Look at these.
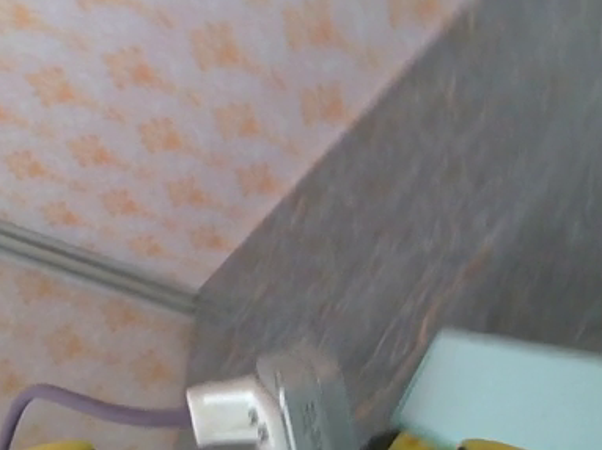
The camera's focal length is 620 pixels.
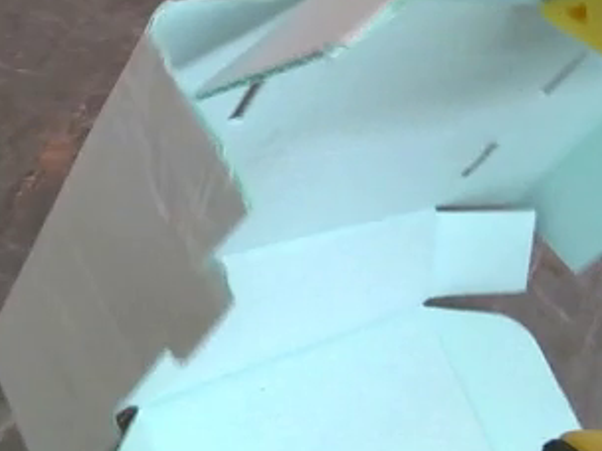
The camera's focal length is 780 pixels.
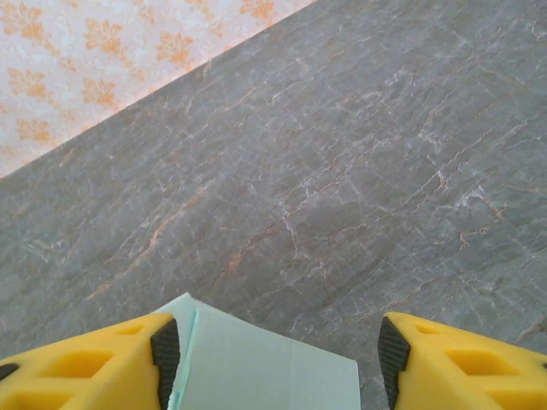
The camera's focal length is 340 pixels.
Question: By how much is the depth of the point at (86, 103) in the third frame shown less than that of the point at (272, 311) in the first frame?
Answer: 10.8cm.

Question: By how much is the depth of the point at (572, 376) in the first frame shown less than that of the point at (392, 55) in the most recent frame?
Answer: 19.1cm.

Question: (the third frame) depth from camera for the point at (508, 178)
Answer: About 25.3cm.

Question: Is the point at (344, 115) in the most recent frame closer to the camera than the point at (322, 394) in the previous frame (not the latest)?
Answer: No.

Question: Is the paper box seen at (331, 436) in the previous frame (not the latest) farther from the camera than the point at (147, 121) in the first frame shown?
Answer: No.

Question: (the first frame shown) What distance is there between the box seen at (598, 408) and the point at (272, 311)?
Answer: About 49.9cm.

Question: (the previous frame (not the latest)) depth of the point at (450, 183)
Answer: About 29.7cm.

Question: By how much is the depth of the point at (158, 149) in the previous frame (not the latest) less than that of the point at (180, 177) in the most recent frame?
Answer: 28.4cm.

